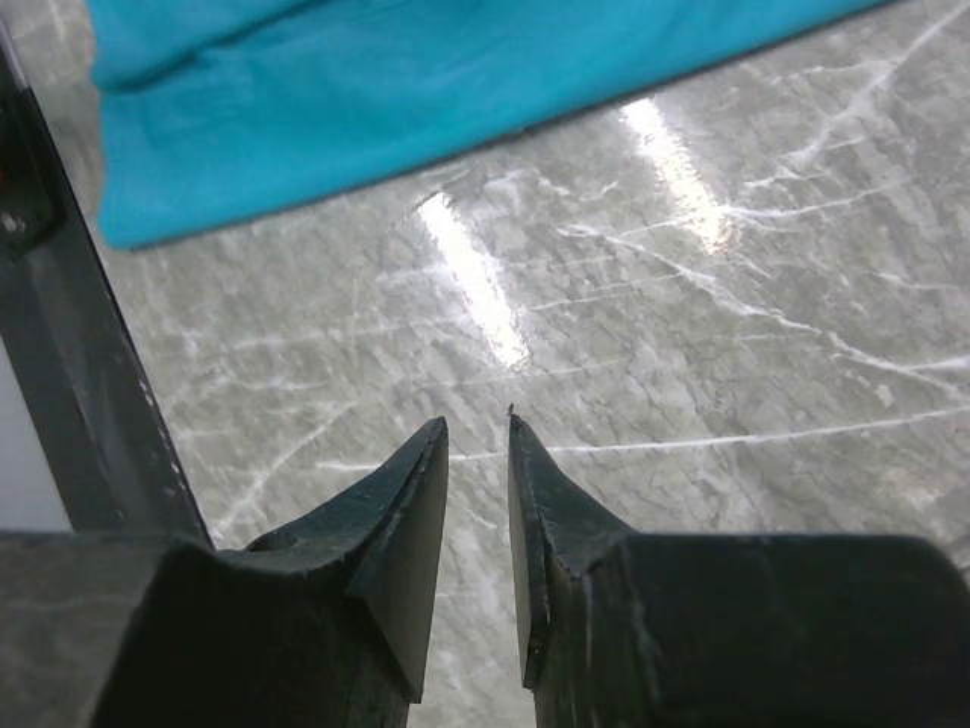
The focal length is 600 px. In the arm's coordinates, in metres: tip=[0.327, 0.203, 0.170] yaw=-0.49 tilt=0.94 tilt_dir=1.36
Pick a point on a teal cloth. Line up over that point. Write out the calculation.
Teal cloth: pixel (247, 106)
Where the gripper would land: (603, 400)
Gap right in the image ~ -0.225 m
Gap up in the image ~ 0.182 m
Image right, in the arm's axes = (cos(yaw), sin(yaw)) = (cos(-0.49), sin(-0.49)) = (0.882, -0.471)
Image up, in the arm's axes = (-sin(yaw), cos(yaw)) = (0.471, 0.882)
Move = gap right * image right + gap up * image up = -0.225 * (0.882, -0.471) + 0.182 * (0.471, 0.882) = (-0.113, 0.266) m
Goal = tip + move = (0.327, 0.203) + (-0.113, 0.266) = (0.214, 0.469) m
Distance to move = sqrt((-0.113)**2 + 0.266**2) = 0.289 m
Lined up before moving (within 0.02 m)? 0.289 >= 0.02, so no
